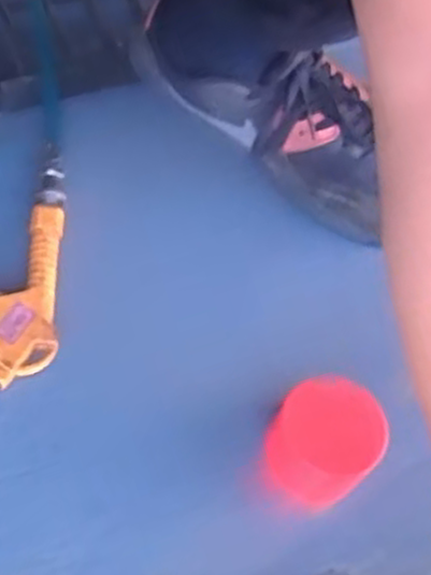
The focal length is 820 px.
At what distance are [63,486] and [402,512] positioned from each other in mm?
215

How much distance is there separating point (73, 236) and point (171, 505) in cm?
21.4

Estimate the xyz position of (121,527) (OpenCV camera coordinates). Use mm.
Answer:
(-59, 148, 516)

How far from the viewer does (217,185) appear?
0.66 meters

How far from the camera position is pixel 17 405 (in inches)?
21.33

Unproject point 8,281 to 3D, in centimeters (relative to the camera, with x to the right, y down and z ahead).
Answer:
(-14.9, -0.5, 57.8)

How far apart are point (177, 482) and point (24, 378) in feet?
0.40

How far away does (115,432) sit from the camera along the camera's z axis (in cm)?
55.1

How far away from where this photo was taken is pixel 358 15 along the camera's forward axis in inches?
12.66

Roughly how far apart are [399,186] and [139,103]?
0.37 m

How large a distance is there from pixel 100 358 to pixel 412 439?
217 mm

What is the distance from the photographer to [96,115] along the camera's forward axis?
0.66 m

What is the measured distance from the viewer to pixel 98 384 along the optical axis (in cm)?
56.9

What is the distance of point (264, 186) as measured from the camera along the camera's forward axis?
2.151 ft

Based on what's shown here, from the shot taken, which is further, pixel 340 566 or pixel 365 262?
pixel 365 262

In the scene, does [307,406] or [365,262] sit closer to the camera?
[307,406]

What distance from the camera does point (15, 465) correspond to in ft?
1.70

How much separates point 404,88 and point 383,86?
14 millimetres

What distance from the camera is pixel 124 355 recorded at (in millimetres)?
589

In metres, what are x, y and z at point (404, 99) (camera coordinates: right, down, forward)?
(0.072, -0.073, 0.320)
